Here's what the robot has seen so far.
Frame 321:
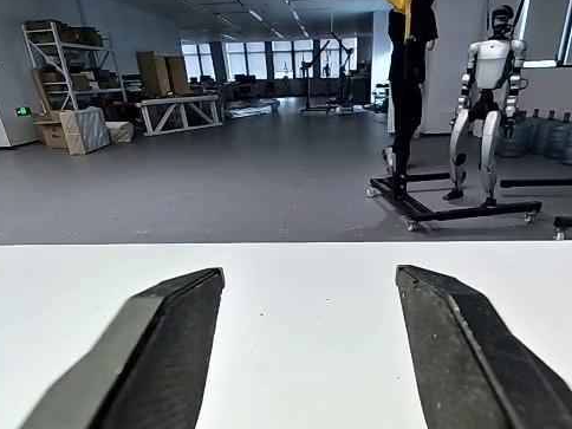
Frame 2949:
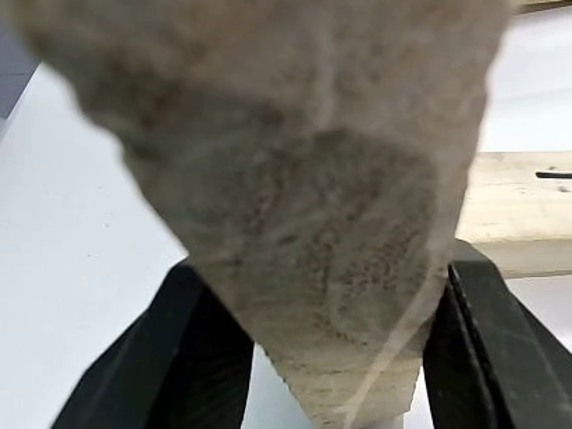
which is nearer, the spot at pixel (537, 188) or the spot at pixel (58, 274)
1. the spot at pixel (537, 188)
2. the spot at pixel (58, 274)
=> 1
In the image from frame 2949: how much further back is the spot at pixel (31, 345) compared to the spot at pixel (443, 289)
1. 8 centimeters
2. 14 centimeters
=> 1
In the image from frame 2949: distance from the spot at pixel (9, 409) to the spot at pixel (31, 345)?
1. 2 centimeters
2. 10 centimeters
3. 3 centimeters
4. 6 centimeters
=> 1
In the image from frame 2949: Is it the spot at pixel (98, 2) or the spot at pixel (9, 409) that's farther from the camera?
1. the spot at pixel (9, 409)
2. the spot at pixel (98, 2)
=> 1
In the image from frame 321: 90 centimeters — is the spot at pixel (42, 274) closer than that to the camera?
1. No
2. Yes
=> 2
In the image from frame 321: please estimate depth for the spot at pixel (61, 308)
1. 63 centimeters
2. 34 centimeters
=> 2
